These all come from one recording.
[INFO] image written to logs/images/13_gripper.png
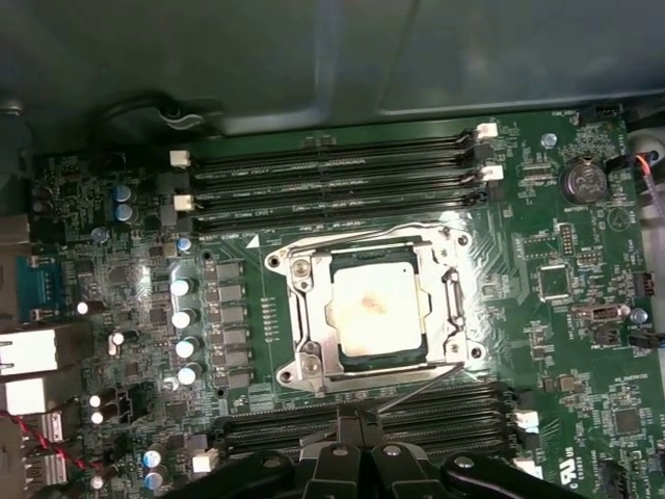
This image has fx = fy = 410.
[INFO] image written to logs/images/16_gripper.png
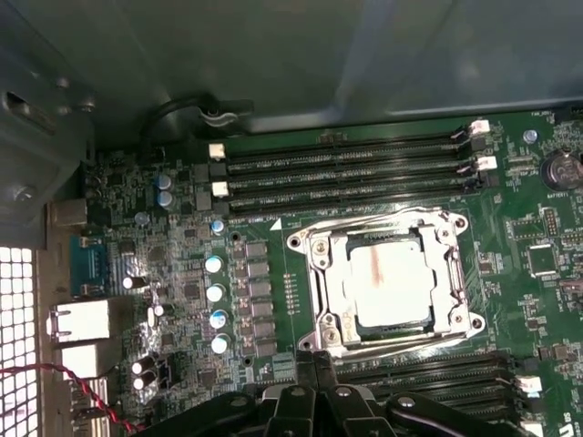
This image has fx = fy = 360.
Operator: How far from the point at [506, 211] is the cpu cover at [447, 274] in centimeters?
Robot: 5.4
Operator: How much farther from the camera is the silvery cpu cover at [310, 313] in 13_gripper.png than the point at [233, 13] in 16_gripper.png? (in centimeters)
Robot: 8.0
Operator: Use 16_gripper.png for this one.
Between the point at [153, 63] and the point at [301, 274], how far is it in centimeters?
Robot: 12.2
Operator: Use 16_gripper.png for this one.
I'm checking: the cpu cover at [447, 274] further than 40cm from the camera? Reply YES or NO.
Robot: NO
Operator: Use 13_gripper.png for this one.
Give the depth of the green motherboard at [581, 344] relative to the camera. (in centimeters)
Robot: 20.7
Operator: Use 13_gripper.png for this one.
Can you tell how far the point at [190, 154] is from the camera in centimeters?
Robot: 18.9
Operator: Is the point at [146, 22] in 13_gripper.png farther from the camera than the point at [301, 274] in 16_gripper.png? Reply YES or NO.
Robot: NO
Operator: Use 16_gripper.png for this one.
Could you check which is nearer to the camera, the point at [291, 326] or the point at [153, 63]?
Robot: point at [153, 63]
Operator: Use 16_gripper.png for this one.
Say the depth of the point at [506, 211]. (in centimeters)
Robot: 20.6
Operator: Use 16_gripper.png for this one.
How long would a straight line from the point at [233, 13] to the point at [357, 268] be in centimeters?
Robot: 13.0
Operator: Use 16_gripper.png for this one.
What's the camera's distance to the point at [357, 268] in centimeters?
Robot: 19.0
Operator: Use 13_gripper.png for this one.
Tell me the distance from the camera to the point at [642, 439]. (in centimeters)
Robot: 20.7
